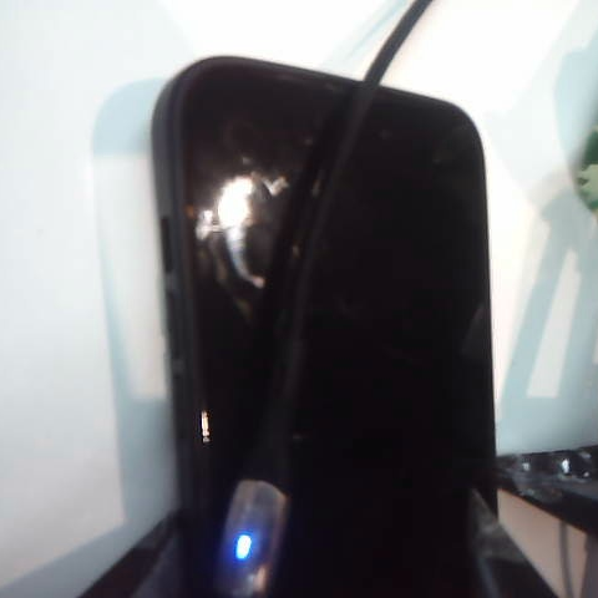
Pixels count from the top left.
[request] From the camera's angle, does the phone at 385,313 head right if it's pushed at the charger plug at 251,548?
[reply] no
[request] If a vertical line is drawn on the image halfway between the charger plug at 251,548 and the phone at 385,313, is the phone at 385,313 to its right or left?
[reply] right
[request] If the gripper ignored the item closer to the image's bottom edge, which of the phone at 385,313 or the charger plug at 251,548 would it pick?
[reply] the phone
